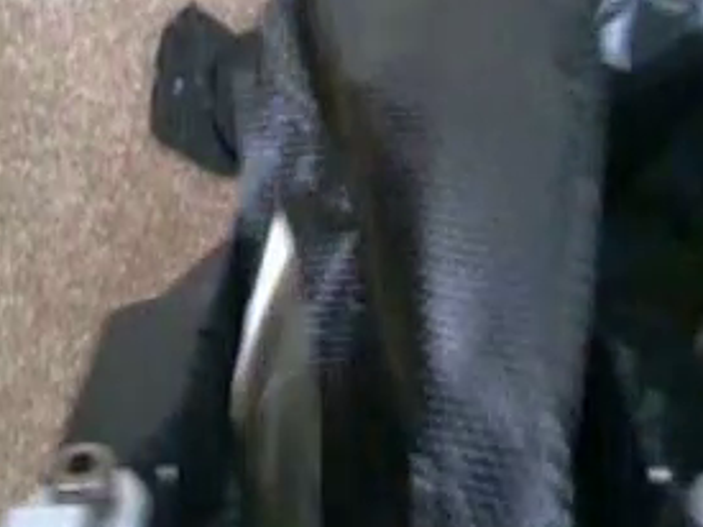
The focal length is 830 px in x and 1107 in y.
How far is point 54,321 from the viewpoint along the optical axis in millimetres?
334

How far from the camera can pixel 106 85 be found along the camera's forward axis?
37.2 cm

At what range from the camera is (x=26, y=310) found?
1.081 ft

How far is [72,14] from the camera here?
1.221ft

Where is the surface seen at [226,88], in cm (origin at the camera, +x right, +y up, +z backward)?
(-6.0, 6.3, -40.0)

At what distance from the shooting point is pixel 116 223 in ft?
1.174

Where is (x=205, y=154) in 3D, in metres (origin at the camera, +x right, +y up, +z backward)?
(-0.068, 0.038, -0.387)

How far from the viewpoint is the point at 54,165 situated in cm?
35.0

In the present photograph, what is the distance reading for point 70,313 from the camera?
1.109 ft

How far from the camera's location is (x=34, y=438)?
318 millimetres

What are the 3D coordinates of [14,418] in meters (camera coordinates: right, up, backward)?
(-0.132, -0.045, -0.316)

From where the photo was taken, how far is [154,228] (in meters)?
0.366
